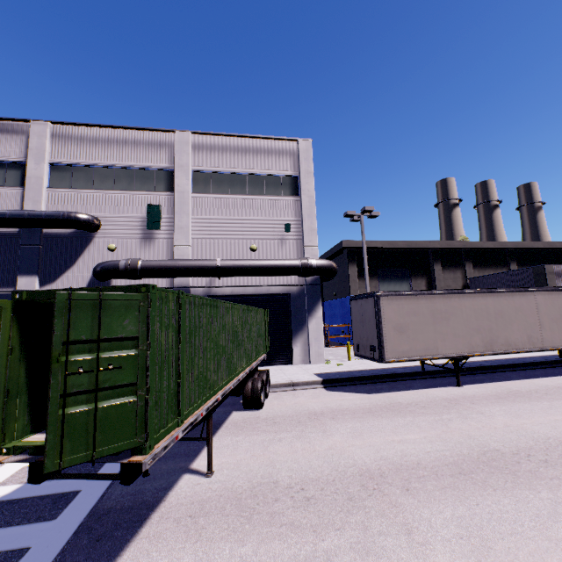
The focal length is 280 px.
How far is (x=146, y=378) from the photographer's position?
3602mm

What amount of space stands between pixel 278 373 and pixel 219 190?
11.9 meters

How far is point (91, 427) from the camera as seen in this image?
3.21 meters

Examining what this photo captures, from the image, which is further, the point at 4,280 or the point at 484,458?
the point at 4,280

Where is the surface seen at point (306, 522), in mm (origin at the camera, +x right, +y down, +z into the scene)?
(385, 3713, 4328)

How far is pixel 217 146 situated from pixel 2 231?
13.1 m

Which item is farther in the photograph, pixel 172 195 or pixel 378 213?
pixel 378 213

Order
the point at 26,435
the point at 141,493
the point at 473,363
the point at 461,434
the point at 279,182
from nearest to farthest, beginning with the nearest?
the point at 26,435 → the point at 141,493 → the point at 461,434 → the point at 473,363 → the point at 279,182

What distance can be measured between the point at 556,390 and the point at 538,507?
889 cm

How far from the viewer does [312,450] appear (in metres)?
6.67

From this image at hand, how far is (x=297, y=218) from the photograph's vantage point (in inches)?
732

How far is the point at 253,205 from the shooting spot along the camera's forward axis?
18203 mm

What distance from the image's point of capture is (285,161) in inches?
749

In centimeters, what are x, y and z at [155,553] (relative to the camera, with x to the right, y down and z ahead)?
(-172, 374, 385)

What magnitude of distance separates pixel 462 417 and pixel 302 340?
33.0 feet

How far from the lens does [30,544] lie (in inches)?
161

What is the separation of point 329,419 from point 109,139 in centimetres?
1964

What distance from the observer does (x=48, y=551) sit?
13.0 ft

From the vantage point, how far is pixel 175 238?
16859 mm

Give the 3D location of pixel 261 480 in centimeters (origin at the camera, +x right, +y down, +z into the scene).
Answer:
(-39, 390, 549)

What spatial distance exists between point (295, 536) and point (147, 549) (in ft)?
6.81

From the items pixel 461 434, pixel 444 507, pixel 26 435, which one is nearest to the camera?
pixel 26 435

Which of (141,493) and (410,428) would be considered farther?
(410,428)
